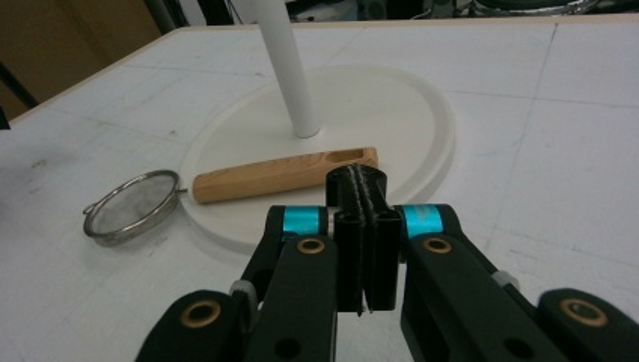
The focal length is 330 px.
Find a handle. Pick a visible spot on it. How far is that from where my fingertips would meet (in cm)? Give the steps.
Where the fingertips would meet: at (344, 206), depth ≈ 11.2 cm
Handle: at (282, 175), depth ≈ 19.3 cm
Forward = object depth - fingertip depth = 19.3 - 11.2 = 8.1 cm
Right of the fingertips ≈ -3.0 cm
Down from the fingertips ≈ -1.2 cm
Distance = √(forward² + right² + down²) = √(8.1² + (-3.0)² + (-1.2)²) = 8.7 cm
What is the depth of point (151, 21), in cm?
192.2
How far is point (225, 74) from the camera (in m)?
0.402
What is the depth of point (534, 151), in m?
0.196
